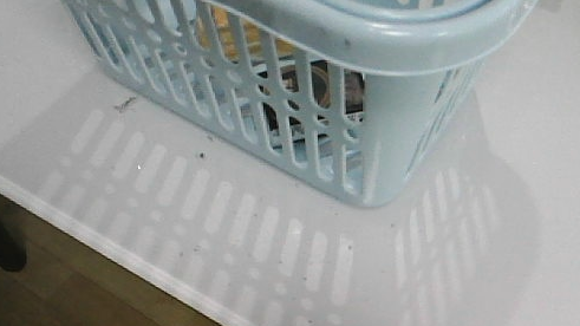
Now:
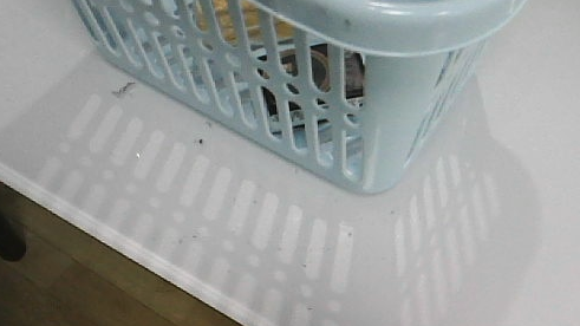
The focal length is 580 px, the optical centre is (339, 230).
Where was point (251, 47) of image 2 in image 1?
[251, 64]
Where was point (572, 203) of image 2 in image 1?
[571, 217]
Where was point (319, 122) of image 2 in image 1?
[319, 136]
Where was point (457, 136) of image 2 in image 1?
[456, 150]
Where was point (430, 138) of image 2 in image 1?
[429, 152]
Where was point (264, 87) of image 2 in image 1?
[264, 103]
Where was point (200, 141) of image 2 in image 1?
[201, 155]
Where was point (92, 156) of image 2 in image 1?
[94, 170]
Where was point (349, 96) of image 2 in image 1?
[348, 111]
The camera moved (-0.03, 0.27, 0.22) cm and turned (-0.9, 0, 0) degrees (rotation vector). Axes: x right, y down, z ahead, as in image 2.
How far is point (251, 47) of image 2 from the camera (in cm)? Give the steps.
Same point in image 1: (251, 64)
Lens distortion: small
Corrected for the turn = (251, 64) rotated by (0.9, 0, 0) degrees = (251, 54)
Parallax in y = 54 - 47 = 7 px, too small to triangulate
Depth: about 30.6 cm
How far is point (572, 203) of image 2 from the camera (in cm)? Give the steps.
Same point in image 1: (571, 217)
Lens distortion: small
Corrected for the turn = (571, 217) rotated by (0.9, 0, 0) degrees = (571, 208)
Parallax in y = 208 - 203 = 5 px, too small to triangulate
Depth: about 39.8 cm
